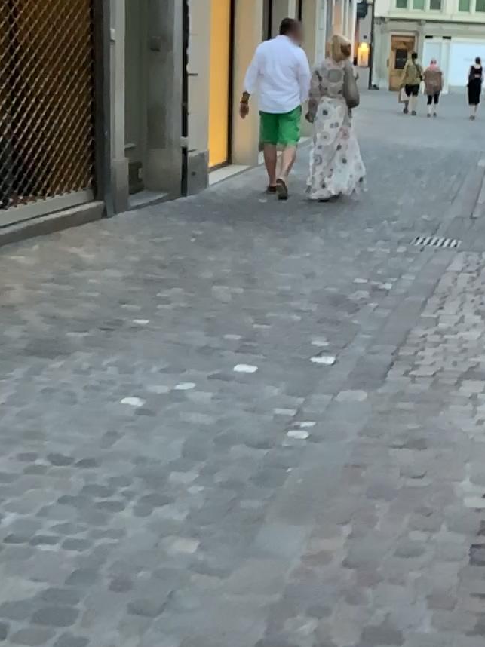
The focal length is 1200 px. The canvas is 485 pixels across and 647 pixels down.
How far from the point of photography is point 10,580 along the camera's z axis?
9.91ft

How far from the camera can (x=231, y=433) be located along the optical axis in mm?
4237

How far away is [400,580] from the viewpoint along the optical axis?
10.0 ft

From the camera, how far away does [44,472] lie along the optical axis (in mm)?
3745

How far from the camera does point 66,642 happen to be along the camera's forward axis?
2721mm

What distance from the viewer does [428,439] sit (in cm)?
420
